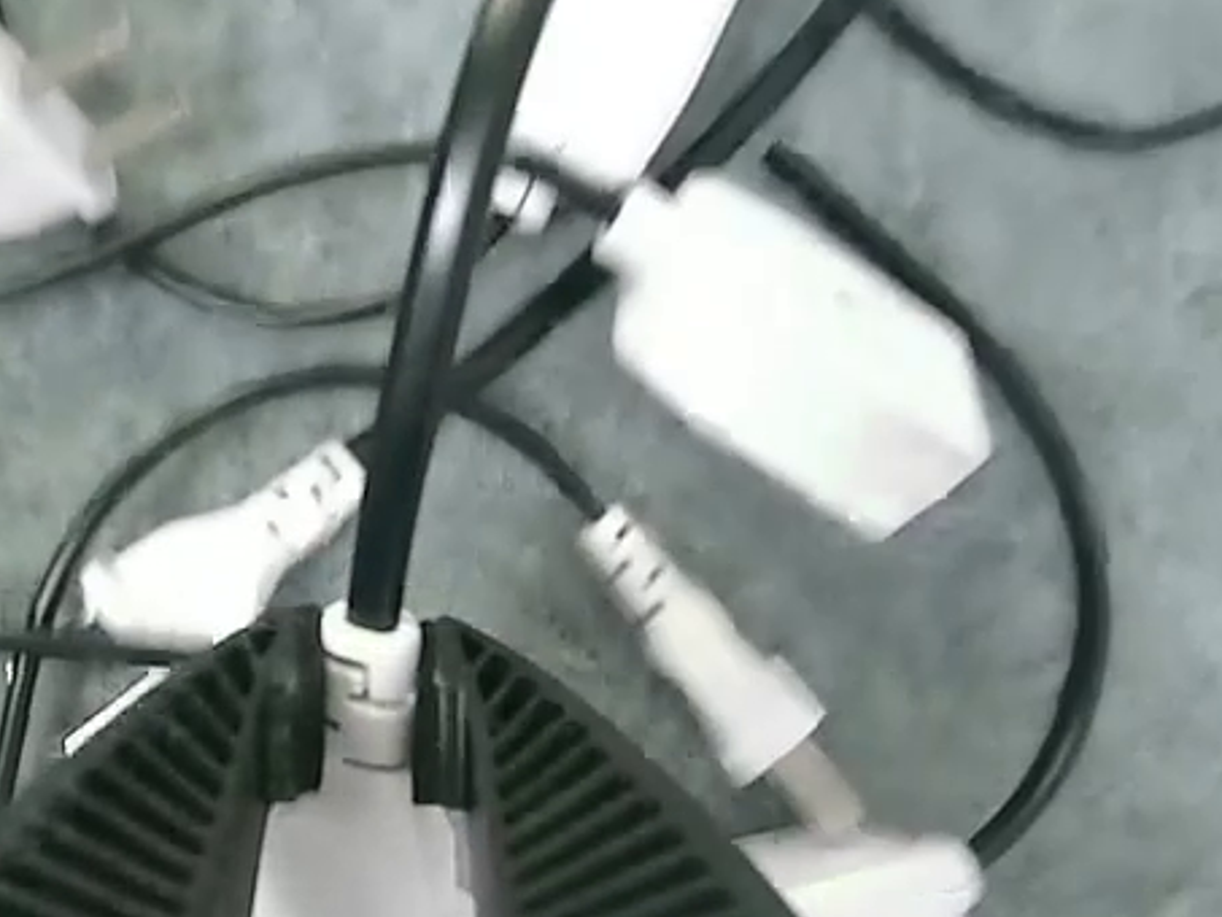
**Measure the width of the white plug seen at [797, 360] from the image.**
3.3 cm

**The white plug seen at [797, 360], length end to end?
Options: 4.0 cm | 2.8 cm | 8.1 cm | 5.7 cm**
5.7 cm

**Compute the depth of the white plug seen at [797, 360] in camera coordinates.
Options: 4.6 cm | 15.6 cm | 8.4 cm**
15.6 cm

